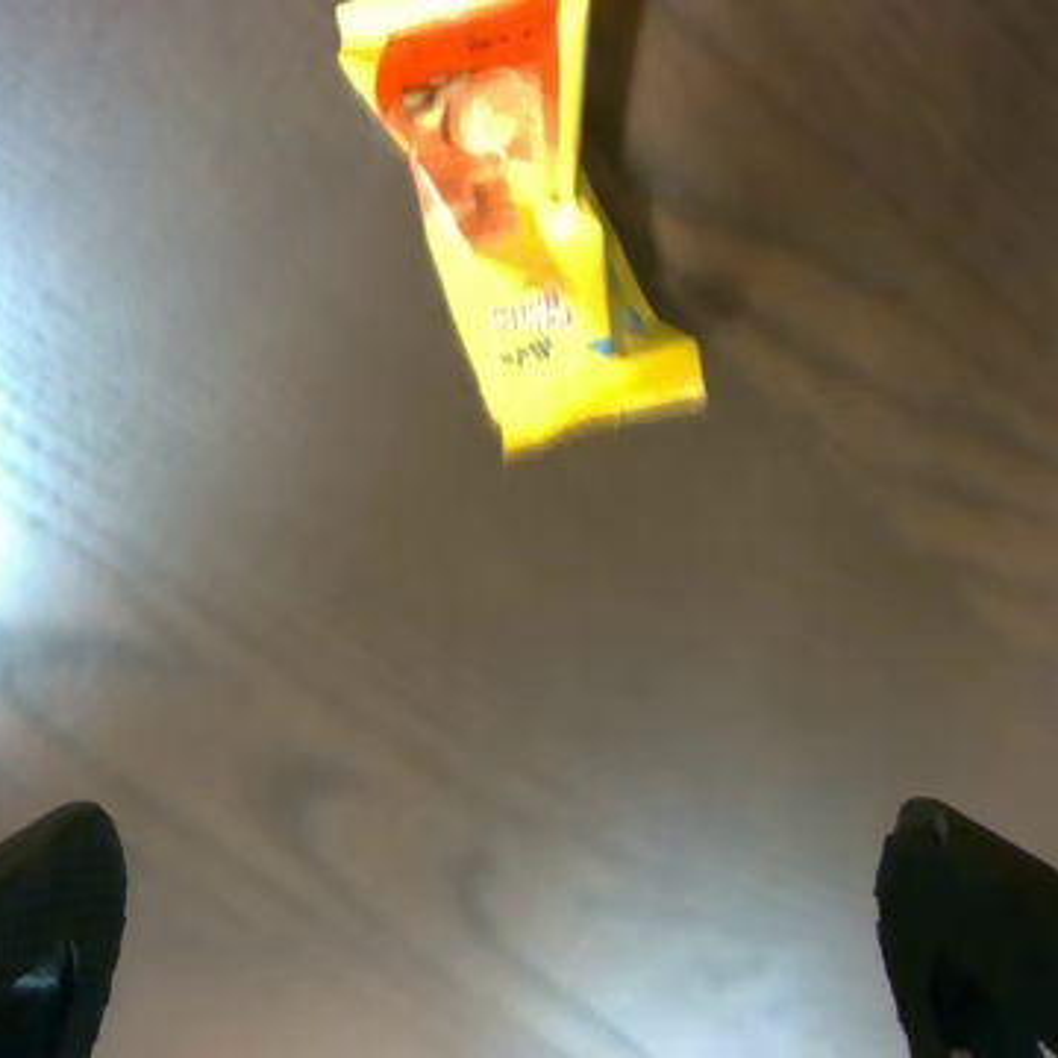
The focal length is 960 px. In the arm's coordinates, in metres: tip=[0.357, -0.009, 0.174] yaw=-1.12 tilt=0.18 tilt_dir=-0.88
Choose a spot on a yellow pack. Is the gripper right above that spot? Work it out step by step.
Yellow pack: pixel (459, 69)
Spot straight below the gripper: (371, 395)
Offset right in the picture ≈ 0.020 m
Offset up in the picture ≈ 0.083 m
Picture right, in the arm's axes = (cos(yaw), sin(yaw)) = (cos(-1.12), sin(-1.12)) = (0.436, -0.900)
Picture up, in the arm's axes = (-sin(yaw), cos(yaw)) = (0.900, 0.436)
Move = offset right × picture right + offset up × picture up = 0.020 × (0.436, -0.900) + 0.083 × (0.900, 0.436) = (0.083, 0.018) m
New position = tip + move = (0.357, -0.009) + (0.083, 0.018) = (0.440, 0.009) m
Distance to move = √(0.083² + 0.018²) = 0.085 m
Lined up (within 0.02 m)? 0.085 ≥ 0.02, so no
